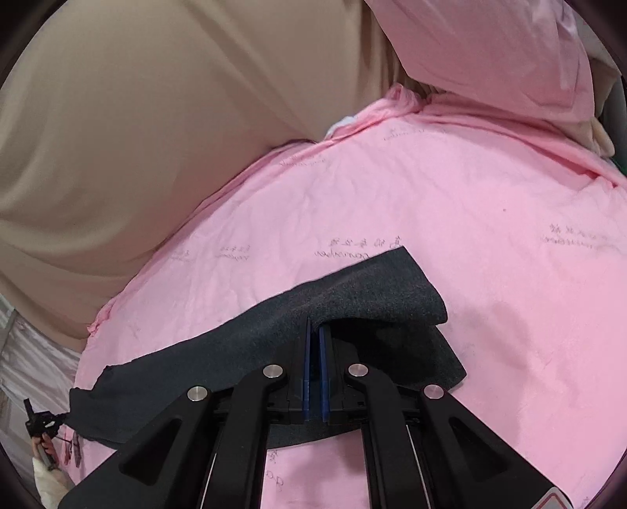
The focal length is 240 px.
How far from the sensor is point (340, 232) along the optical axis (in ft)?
0.858

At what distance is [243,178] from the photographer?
49.3 cm

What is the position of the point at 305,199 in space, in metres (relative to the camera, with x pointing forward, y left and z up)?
(0.348, 0.015, 0.092)

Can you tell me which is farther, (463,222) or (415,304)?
(463,222)

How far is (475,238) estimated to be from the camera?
168 millimetres

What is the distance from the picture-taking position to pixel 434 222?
201mm

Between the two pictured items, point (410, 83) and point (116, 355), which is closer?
point (410, 83)

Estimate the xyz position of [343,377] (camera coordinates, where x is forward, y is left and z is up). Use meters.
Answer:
(0.079, -0.010, -0.041)

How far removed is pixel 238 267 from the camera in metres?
0.334

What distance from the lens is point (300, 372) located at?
0.270ft

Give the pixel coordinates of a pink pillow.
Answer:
[490, 51]

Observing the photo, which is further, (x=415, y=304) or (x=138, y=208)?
(x=138, y=208)

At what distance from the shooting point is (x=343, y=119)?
1.314 ft

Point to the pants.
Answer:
(235, 352)

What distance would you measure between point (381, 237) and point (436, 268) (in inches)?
2.65

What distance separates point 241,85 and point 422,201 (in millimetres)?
357

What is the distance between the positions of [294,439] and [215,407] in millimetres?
108

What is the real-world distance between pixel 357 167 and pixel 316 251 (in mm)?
152

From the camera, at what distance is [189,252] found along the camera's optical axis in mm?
479
